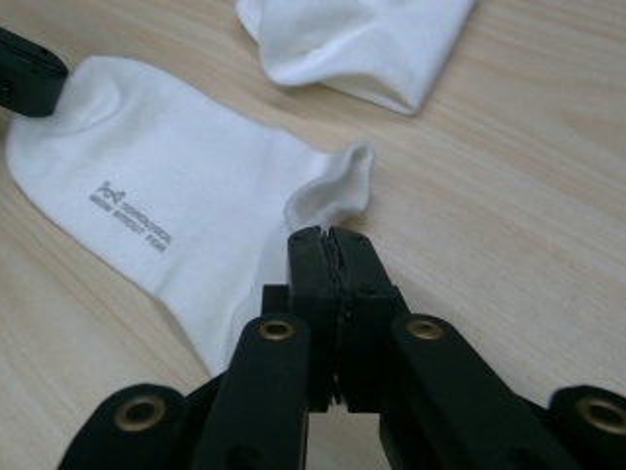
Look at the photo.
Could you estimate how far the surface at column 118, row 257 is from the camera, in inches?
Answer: About 6 in.
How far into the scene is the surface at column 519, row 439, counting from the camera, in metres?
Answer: About 0.05 m.
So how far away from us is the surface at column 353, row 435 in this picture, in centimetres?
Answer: About 12 cm.
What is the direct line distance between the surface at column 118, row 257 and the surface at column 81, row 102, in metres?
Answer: About 0.08 m.
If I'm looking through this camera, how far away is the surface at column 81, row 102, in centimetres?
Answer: About 18 cm.
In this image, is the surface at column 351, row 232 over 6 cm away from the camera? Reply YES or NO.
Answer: YES.
